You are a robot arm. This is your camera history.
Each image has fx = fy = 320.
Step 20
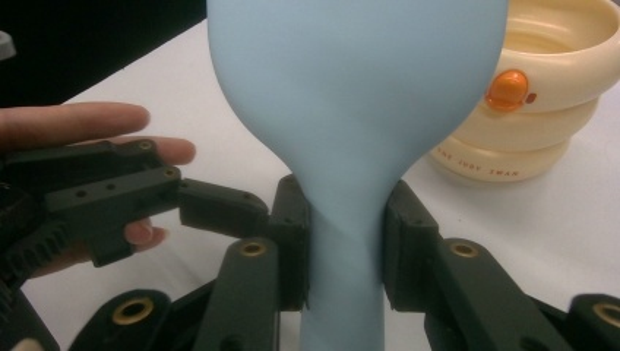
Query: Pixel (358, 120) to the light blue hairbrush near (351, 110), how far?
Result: around 0.3 cm
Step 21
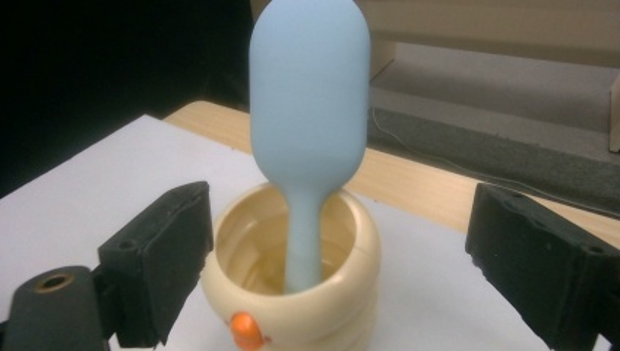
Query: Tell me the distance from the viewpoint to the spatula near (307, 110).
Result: around 17.0 cm
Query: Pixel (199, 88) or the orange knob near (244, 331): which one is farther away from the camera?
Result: pixel (199, 88)
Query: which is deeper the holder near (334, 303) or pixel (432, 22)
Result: pixel (432, 22)
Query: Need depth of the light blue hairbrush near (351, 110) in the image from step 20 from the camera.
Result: around 7.5 cm
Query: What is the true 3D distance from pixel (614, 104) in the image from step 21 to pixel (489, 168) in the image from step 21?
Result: around 77.7 cm
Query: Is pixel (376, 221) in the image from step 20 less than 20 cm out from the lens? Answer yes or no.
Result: yes
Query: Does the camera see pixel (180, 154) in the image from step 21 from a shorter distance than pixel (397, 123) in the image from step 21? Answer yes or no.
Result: yes
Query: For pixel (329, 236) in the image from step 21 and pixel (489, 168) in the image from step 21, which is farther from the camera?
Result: pixel (489, 168) in the image from step 21
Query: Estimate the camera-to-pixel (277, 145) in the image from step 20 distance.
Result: around 8.5 cm
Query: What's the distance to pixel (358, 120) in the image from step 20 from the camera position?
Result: around 7.6 cm
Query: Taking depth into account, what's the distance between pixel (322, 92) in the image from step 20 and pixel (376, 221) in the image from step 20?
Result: around 3.7 cm
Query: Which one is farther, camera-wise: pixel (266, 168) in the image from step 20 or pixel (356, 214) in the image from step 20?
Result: pixel (266, 168) in the image from step 20
